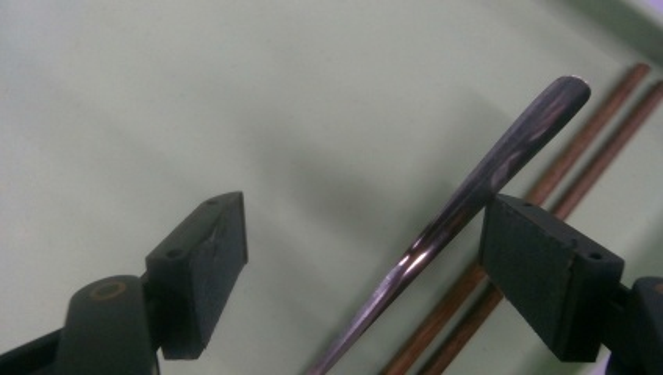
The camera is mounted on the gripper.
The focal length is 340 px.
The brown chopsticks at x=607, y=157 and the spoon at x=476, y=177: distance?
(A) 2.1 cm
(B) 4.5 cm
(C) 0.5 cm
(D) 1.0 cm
B
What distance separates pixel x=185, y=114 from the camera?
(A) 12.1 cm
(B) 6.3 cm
A
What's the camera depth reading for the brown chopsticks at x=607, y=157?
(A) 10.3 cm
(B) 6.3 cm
A
